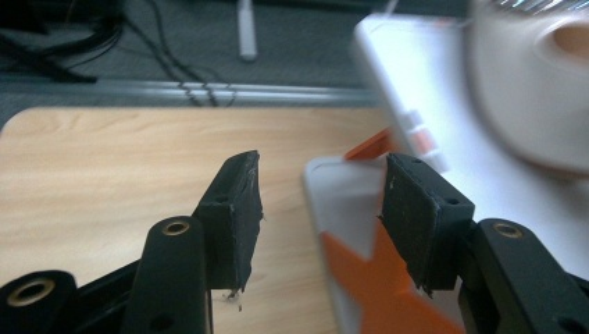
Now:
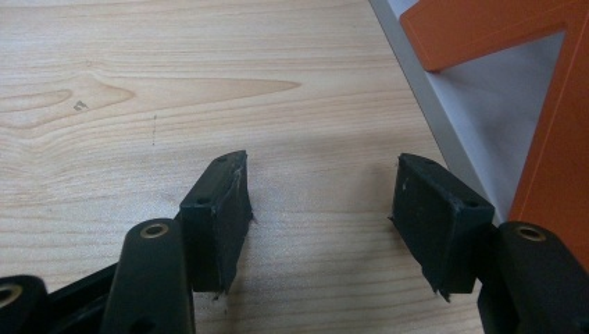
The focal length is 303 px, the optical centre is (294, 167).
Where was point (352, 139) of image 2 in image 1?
[290, 312]
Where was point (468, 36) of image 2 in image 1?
[343, 275]
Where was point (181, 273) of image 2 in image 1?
on the gripper
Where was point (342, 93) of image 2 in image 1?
[287, 280]
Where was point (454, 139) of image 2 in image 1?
[340, 315]
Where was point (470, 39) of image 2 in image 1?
[344, 276]
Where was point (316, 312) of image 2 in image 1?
out of view
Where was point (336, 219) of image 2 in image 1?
out of view
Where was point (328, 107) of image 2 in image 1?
[280, 291]
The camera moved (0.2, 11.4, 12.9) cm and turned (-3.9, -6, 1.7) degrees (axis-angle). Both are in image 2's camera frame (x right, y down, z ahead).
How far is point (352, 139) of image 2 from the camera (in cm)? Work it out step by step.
Same point in image 1: (290, 312)
Lens distortion: small
Without the rotation = (290, 312) rotated by (3.9, 6, -1.7) degrees = (325, 288)
Shift in y = 288 - 139 = 149 px
Pixels from centre = 288 - 167 = 121 px
Depth = (focal length * move down - pixels from centre * move ahead) / shift = (303 * 11.4 - 121 * 12.9) / 149 = (3454.2 - 1560.9) / 149 = 1893.3 / 149 = 12.7 cm
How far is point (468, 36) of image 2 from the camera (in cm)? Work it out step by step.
Same point in image 1: (343, 275)
Lens distortion: small
Without the rotation = (343, 275) rotated by (3.9, 6, -1.7) degrees = (378, 252)
Shift in y = 252 - 36 = 216 px
Pixels from centre = 252 - 167 = 85 px
Depth = (focal length * move down - pixels from centre * move ahead) / shift = (303 * 11.4 - 85 * 12.9) / 216 = (3454.2 - 1096.5) / 216 = 2357.7 / 216 = 10.9 cm
